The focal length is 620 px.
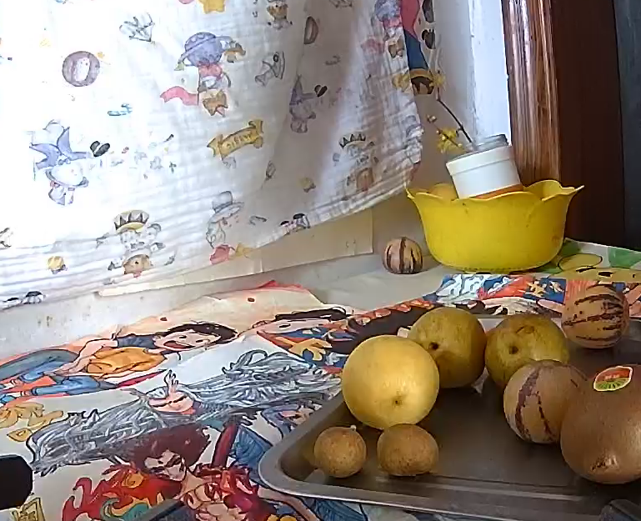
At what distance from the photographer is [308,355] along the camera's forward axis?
490 mm

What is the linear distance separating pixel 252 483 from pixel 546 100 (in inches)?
27.82

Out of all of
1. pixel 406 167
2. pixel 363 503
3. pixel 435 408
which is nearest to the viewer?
pixel 363 503

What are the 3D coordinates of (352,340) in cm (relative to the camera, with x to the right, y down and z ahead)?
(2.7, 6.9, 53.3)

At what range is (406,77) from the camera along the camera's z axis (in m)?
0.784

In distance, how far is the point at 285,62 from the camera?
25.82 inches

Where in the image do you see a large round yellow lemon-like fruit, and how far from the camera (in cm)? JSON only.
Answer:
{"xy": [390, 382], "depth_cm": 33.0}

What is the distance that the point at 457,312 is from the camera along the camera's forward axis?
39.7 cm

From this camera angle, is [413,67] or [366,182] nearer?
[366,182]

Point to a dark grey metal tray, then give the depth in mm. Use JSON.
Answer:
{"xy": [473, 473], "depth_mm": 287}

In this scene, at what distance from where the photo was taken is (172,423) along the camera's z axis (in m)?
0.379

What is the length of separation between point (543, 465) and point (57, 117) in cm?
47.1

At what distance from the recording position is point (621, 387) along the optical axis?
24.5 cm

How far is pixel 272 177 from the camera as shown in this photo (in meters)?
0.690

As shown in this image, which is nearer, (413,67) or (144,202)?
(144,202)

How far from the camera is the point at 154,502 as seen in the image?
11.10 inches

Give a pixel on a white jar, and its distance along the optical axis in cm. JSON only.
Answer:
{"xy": [483, 167], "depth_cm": 71.1}

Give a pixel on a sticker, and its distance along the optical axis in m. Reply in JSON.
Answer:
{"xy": [613, 378], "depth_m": 0.253}

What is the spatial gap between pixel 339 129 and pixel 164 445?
1.619 feet

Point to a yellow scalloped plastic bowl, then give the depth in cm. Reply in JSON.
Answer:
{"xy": [494, 236], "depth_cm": 69.3}

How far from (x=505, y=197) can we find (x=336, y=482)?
45.1 cm

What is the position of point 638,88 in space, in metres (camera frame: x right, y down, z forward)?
(0.510, -0.302, 0.911)
